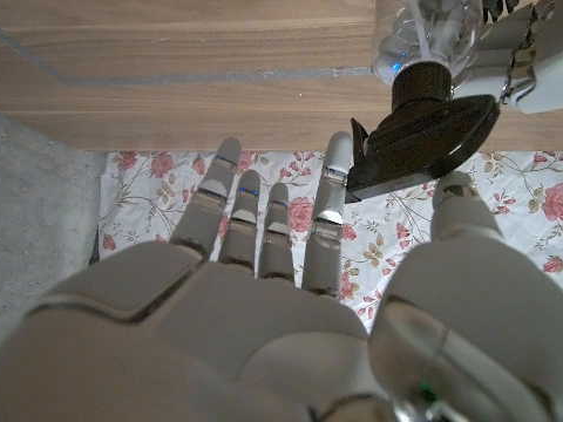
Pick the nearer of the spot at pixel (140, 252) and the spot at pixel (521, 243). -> The spot at pixel (140, 252)
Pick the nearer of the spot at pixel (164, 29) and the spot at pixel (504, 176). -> The spot at pixel (164, 29)
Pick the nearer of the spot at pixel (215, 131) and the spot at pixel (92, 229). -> The spot at pixel (215, 131)
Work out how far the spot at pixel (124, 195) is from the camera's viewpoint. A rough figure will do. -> Around 700 mm
